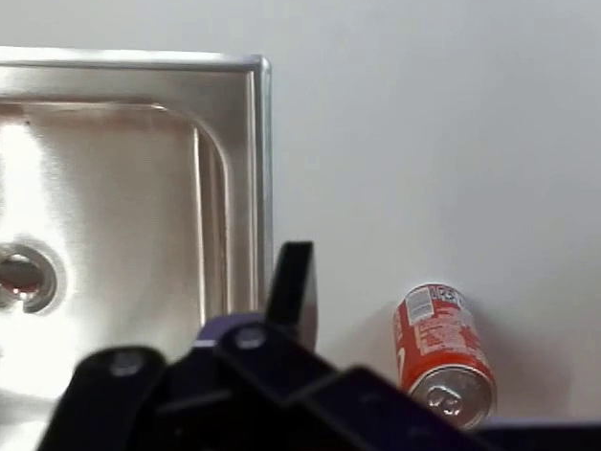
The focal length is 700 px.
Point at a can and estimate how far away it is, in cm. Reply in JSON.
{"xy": [437, 333], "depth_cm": 43.9}
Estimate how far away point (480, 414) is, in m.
0.419
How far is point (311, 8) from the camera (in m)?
0.441
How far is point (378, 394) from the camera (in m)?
0.092
